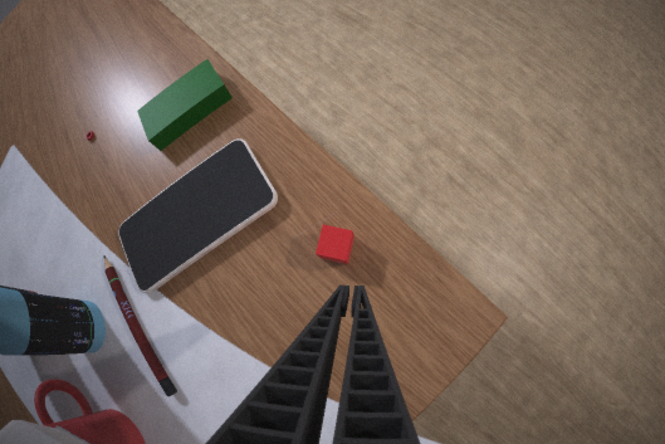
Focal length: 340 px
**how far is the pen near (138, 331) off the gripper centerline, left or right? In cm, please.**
18.1 centimetres left

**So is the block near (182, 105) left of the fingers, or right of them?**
Left

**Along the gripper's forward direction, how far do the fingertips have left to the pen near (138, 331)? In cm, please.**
5.2 centimetres

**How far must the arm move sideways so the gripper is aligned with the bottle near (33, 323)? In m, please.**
0.230 metres left

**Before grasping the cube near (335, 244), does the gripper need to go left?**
Yes

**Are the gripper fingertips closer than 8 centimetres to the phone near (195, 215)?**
No

